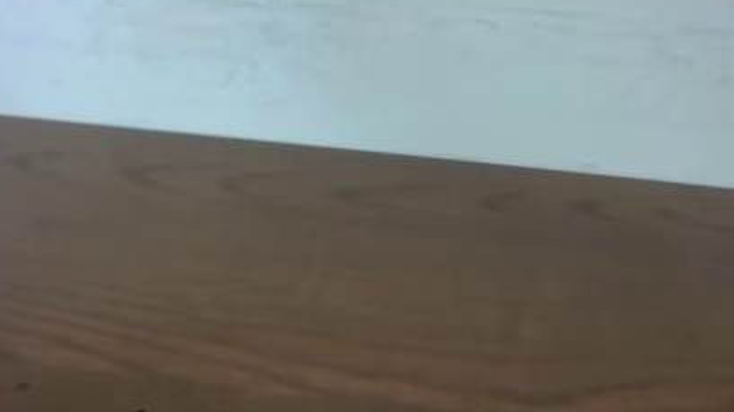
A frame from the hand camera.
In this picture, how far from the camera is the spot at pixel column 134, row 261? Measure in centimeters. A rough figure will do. About 44 cm
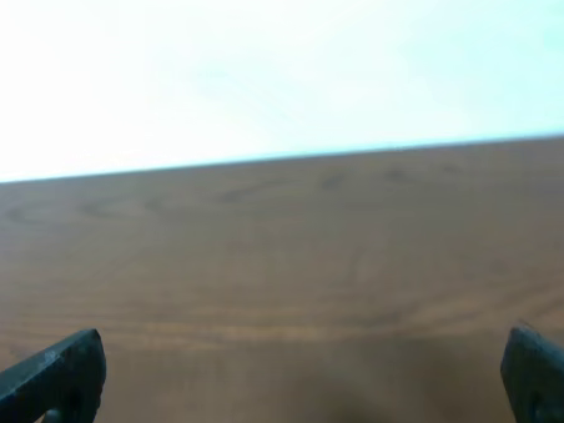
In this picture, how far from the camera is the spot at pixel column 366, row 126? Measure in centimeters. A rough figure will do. About 59 cm
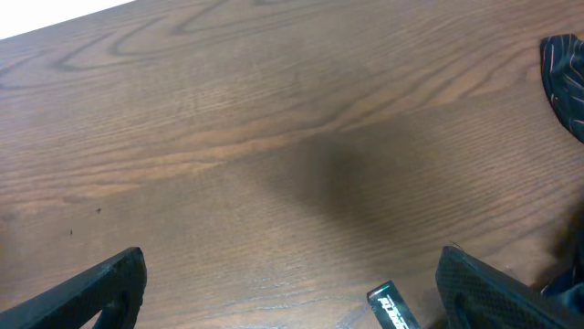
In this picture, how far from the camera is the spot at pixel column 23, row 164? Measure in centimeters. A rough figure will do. About 39 cm
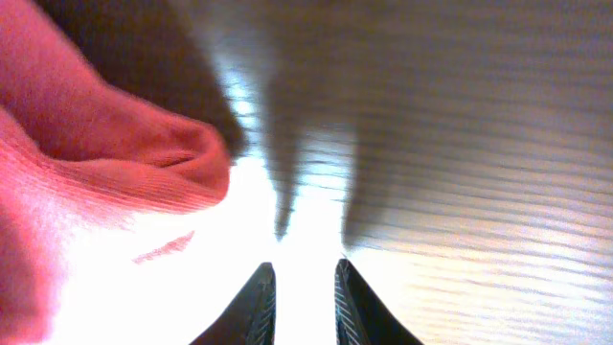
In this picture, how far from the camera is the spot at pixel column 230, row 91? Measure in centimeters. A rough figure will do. About 8 cm
